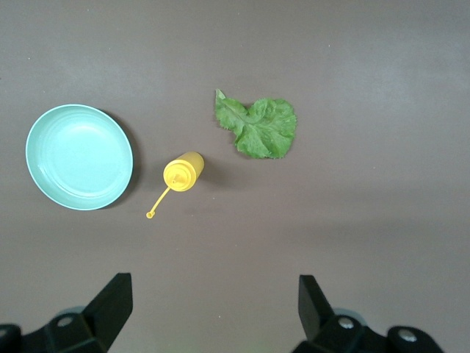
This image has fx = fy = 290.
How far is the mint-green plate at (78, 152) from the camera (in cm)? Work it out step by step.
True size ≈ 19.8 cm
Edges: (26, 157), (132, 157)
Apparent size = 132 - 26 = 106 px
Depth = focal length · true size / apparent size = 290 · 19.8 / 106 = 54.2 cm
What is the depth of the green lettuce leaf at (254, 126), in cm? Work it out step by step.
True size ≈ 14.4 cm
Edges: (218, 121), (294, 132)
Apparent size = √((294 - 218)² + (132 - 121)²) = 77 px
Depth = focal length · true size / apparent size = 290 · 14.4 / 77 = 54.2 cm
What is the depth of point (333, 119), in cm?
53.5
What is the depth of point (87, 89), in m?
0.524
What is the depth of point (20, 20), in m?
0.502
